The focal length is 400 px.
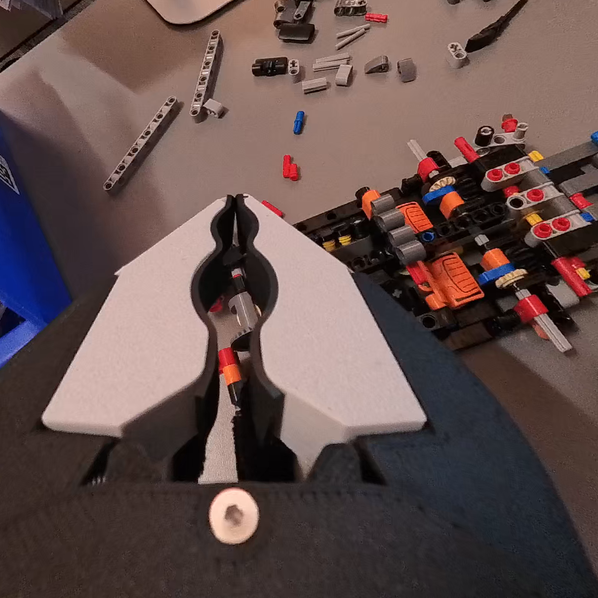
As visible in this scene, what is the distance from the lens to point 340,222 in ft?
0.67

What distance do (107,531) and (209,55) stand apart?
0.31 metres

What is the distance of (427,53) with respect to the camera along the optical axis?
25.9 cm

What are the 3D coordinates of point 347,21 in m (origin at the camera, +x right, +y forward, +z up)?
(0.035, 0.276, 0.208)

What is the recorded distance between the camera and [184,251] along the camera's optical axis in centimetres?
9.9

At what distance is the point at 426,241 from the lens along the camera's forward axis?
0.607 feet

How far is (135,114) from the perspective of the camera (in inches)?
10.68

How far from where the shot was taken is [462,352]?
20.4 cm

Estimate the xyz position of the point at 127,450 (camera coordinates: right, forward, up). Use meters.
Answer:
(-0.026, 0.060, -0.022)

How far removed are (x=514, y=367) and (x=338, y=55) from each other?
0.22 m

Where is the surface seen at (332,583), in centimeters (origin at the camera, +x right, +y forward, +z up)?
(0.3, 5.0, -3.0)

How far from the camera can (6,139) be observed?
0.28 m

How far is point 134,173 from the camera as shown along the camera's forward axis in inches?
10.01

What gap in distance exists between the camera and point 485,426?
72 mm

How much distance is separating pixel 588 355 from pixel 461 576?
0.593 ft

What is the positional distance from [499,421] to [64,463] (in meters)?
0.07
